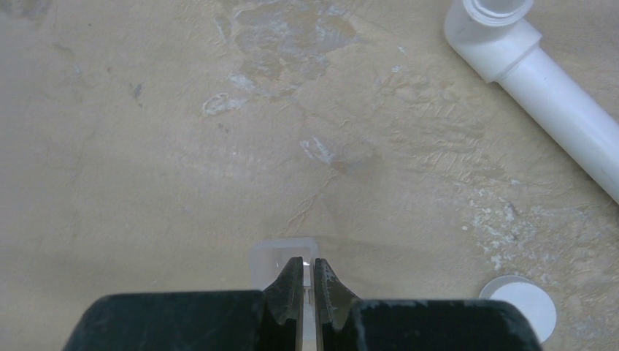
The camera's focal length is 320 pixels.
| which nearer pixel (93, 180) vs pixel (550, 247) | pixel (550, 247) |
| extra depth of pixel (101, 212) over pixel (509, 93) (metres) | 0.050 |
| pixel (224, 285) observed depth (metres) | 0.219 |
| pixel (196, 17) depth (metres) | 0.221 |
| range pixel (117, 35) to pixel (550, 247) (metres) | 0.325 |
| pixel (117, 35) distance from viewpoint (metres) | 0.229 |
